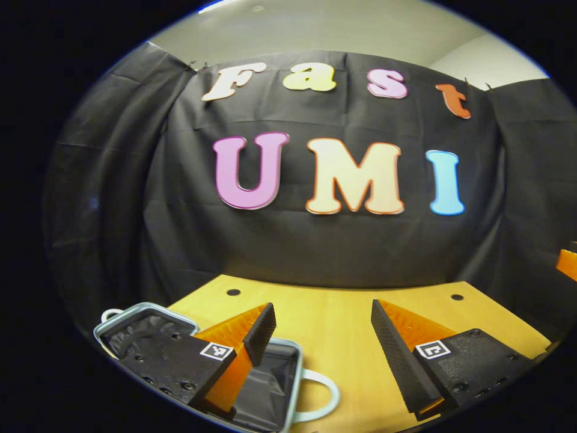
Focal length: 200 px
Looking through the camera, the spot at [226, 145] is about 68.3 centimeters away.
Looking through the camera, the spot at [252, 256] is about 73.2 centimeters away.
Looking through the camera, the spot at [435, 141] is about 52.9 centimeters away.
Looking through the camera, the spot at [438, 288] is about 52.5 centimeters away.
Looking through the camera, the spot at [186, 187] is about 76.3 centimeters away.
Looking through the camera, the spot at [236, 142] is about 67.1 centimeters away.
